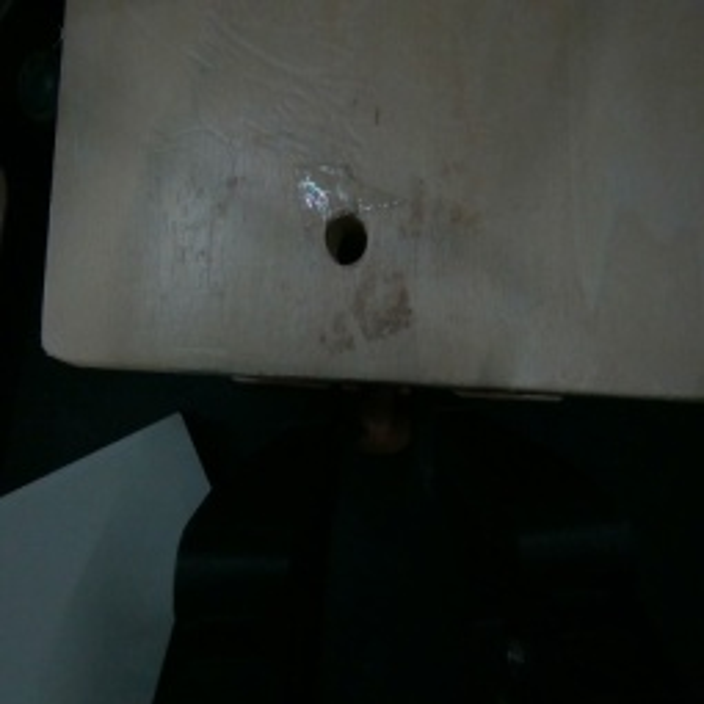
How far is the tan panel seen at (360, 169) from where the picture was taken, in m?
0.10 meters
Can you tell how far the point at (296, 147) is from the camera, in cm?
10 centimeters
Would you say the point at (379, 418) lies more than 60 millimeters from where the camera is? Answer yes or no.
yes
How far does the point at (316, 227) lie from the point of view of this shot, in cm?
10 centimeters
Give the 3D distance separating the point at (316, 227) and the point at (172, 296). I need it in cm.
4 centimeters
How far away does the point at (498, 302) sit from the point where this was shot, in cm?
9 centimeters
